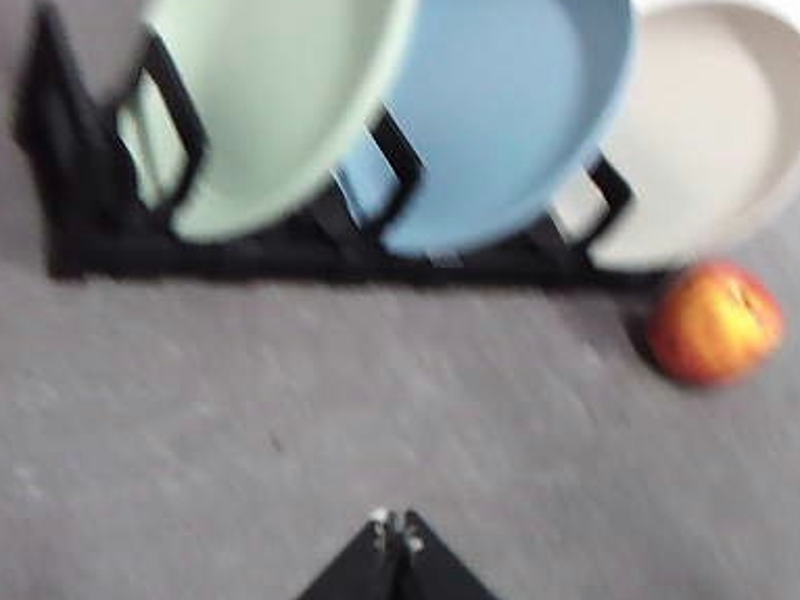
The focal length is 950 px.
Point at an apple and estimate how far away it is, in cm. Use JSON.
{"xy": [717, 325], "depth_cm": 54.1}
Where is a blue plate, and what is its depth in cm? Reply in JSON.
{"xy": [516, 59], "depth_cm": 52.7}
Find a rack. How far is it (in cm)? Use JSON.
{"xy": [103, 231], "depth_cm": 43.0}
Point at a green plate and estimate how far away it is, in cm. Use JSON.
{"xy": [285, 15], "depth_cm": 48.2}
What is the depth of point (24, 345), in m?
0.393
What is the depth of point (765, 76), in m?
0.595
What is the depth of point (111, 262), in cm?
43.6
